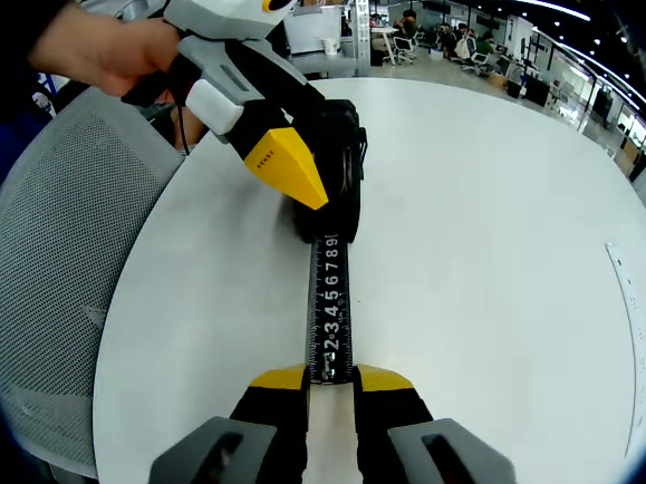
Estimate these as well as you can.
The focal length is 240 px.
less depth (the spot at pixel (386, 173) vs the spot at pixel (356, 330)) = spot at pixel (356, 330)
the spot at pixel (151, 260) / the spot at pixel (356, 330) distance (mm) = 198
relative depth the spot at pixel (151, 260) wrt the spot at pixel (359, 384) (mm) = 98
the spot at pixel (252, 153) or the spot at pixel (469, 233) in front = spot at pixel (252, 153)
